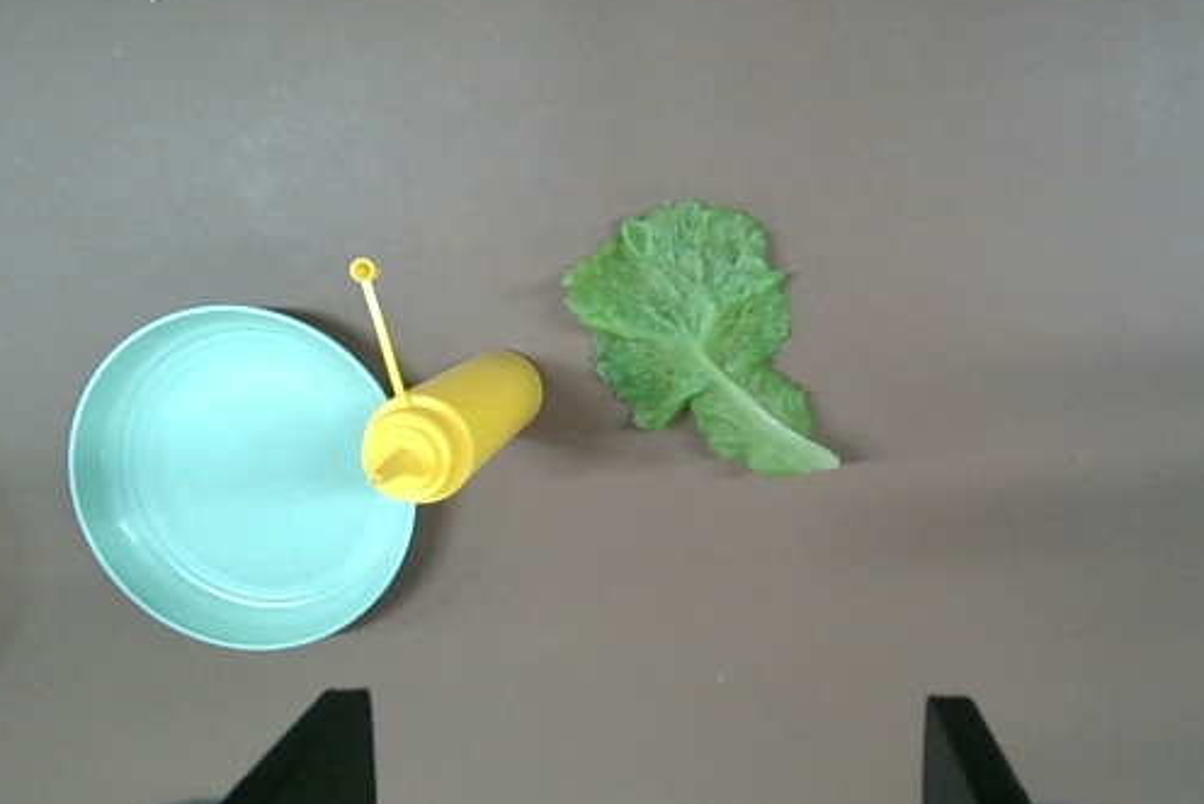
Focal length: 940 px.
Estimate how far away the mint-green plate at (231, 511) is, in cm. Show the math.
Physical size ≈ 19.6 cm
Opposite edges: (192, 311), (281, 647)
Apparent size = √((281 − 192)² + (647 − 311)²) = 348 px
Depth = focal length × physical size ÷ apparent size = 940 × 19.6 ÷ 348 = 52.9 cm
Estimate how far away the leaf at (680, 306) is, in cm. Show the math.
Physical size ≈ 13.8 cm
Opposite edges: (653, 211), (724, 456)
Apparent size = √((724 − 653)² + (456 − 211)²) = 255 px
Depth = focal length × physical size ÷ apparent size = 940 × 13.8 ÷ 255 = 50.9 cm
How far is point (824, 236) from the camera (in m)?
0.512
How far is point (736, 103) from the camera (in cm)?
50.2
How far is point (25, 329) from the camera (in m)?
0.539
